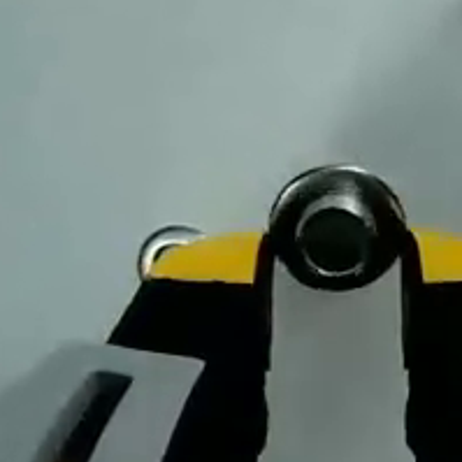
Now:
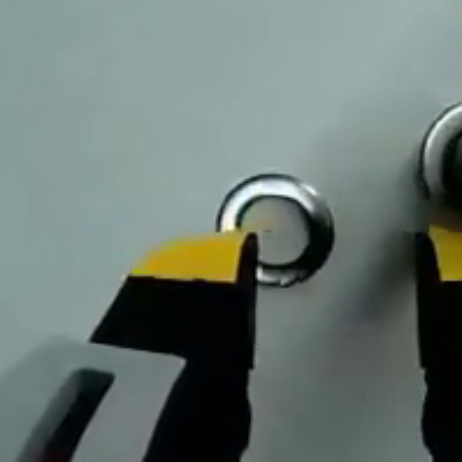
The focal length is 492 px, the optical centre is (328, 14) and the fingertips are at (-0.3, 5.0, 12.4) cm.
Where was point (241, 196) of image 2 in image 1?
[154, 243]
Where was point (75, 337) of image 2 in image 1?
[91, 340]
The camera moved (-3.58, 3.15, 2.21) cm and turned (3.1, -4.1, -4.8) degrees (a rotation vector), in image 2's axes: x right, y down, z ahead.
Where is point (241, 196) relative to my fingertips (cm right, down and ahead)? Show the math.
Match in image 1: (154, 243)
Lens distortion: too large to triangulate
Depth by eye ~ 14.5 cm
Right of the camera ~ -2.7 cm
Down from the camera ~ 5.7 cm
Offset = (right, down, depth) - fingertips = (-2.7, 5.7, 14.5) - (-0.3, 5.0, 12.4) = (-2.4, 0.7, 2.1) cm
Would the fingertips close on that exact spot? no
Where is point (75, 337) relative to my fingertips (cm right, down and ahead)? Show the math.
Match in image 1: (91, 340)
Lens distortion: too large to triangulate
Depth by eye ~ 13.0 cm
Right of the camera ~ -9.1 cm
Down from the camera ~ 11.6 cm
Offset = (right, down, depth) - fingertips = (-9.1, 11.6, 13.0) - (-0.3, 5.0, 12.4) = (-8.8, 6.6, 0.6) cm
Would the fingertips close on that exact spot? no
